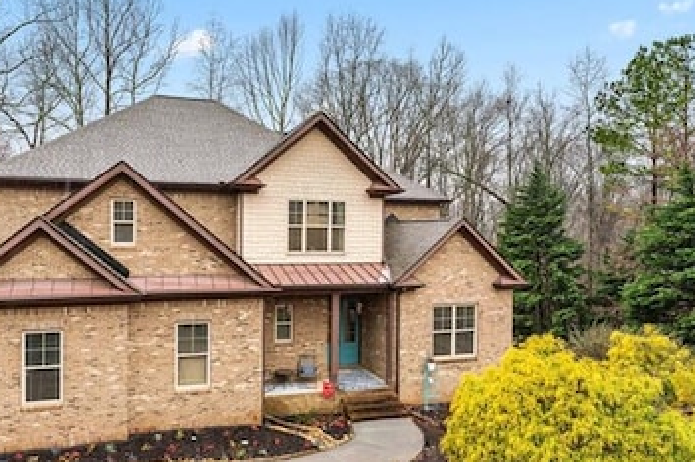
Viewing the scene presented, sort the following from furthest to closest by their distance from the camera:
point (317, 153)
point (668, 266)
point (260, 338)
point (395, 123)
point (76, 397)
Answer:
point (395, 123), point (668, 266), point (317, 153), point (260, 338), point (76, 397)

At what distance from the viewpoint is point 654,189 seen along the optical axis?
77.4 feet

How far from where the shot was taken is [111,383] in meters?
11.2

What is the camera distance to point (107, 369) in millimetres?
11175

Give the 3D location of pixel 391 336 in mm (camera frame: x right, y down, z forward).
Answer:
(1168, 2965, 15557)

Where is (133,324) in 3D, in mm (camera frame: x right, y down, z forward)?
(-4795, 2083, 11763)

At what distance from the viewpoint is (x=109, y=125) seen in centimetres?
1589

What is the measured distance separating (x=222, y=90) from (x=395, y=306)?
61.2 feet

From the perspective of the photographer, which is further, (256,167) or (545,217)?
(545,217)

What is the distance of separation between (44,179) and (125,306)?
4.71m

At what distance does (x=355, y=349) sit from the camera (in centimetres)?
1722

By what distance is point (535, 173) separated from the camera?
2312 cm

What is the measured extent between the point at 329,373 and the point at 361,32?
70.9 feet

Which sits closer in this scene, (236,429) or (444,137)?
(236,429)

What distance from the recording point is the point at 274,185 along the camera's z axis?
15.0 metres

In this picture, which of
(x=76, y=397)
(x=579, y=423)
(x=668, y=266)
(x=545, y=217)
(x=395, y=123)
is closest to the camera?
(x=579, y=423)

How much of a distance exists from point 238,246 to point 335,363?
4.11m

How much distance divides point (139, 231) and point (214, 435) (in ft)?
16.3

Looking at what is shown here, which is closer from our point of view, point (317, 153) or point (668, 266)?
point (317, 153)

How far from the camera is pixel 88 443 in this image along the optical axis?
10947 mm

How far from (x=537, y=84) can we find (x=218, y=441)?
92.9ft

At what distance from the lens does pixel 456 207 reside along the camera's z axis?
34273 millimetres

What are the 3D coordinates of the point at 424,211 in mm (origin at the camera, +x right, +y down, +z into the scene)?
(2646, -681, 19809)
